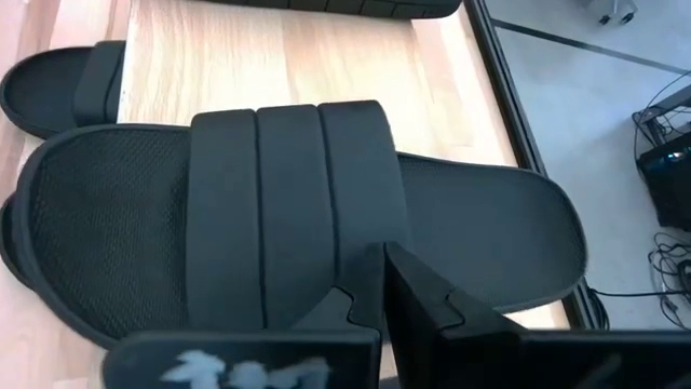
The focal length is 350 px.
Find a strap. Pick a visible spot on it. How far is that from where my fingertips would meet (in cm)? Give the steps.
Where the fingertips would meet: at (380, 256), depth ≈ 10.9 cm
Strap: at (224, 281), depth ≈ 11.8 cm
Forward = object depth - fingertip depth = 11.8 - 10.9 = 0.9 cm
Right of the fingertips ≈ -5.2 cm
Down from the fingertips ≈ 1.0 cm
Straight-line distance = √(forward² + right² + down²) = √(0.9² + (-5.2)² + 1.0²) = 5.4 cm
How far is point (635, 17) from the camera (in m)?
2.695
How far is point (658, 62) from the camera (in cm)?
253.9
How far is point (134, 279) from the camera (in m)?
0.124
